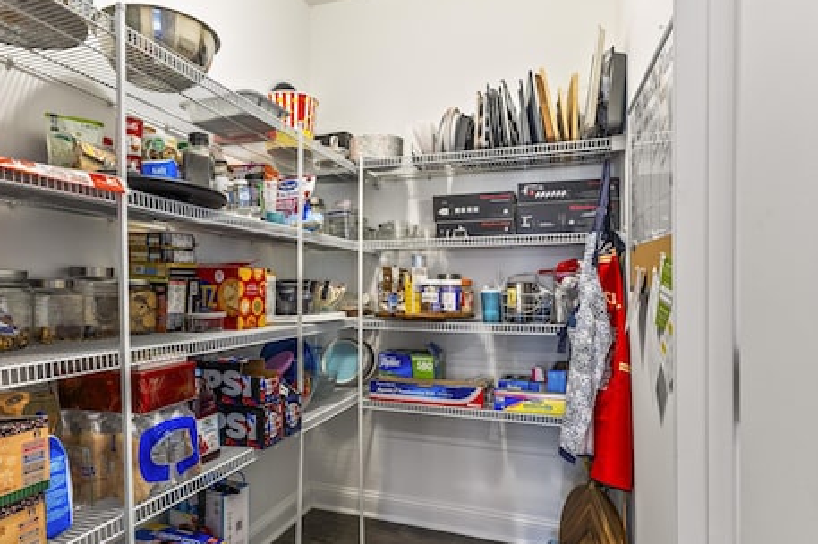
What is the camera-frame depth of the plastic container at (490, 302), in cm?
222.1
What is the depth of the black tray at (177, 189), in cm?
126.2
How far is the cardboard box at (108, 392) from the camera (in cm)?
125.2
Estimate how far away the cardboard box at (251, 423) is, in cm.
161.8
